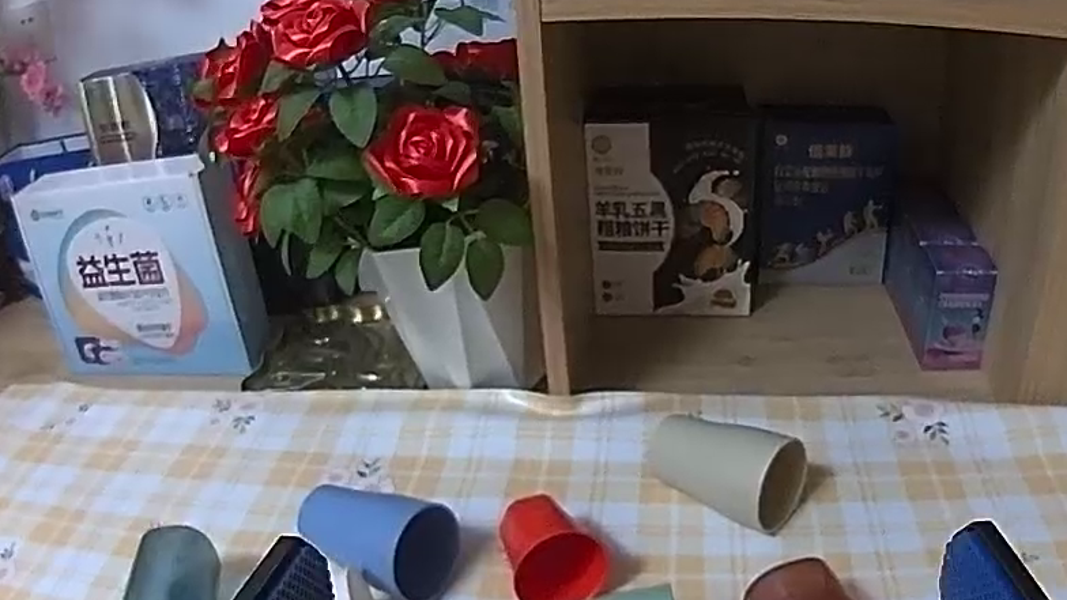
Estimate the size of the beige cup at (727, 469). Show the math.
Physical span ≈ 12.0 cm
Opposite edges: (650, 447), (802, 491)
Apparent span = √((802 − 650)² + (491 − 447)²) = 158 px
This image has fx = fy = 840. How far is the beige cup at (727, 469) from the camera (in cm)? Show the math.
Distance from the camera = focal length × physical span / apparent span = 840 × 12.0 / 158 = 63.8 cm
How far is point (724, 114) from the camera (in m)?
0.83
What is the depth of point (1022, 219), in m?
0.70
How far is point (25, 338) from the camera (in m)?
0.96
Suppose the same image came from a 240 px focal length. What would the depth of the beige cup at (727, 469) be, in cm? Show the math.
Distance from the camera = focal length × physical span / apparent span = 240 × 12.0 / 158 = 18.2 cm
